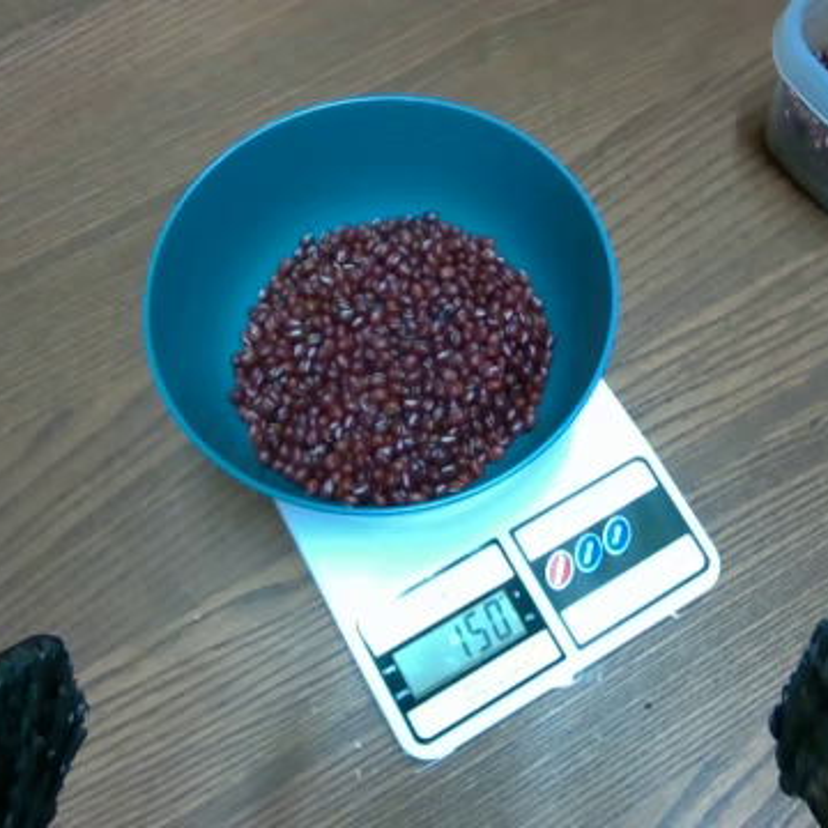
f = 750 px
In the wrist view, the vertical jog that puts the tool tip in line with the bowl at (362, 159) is 3 cm up.
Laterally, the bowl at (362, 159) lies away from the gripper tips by 3 cm left.
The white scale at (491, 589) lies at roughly 31 cm from the camera.
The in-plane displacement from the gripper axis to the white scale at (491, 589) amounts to 2 cm right and 13 cm down.
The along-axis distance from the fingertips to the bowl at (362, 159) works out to 26 cm.
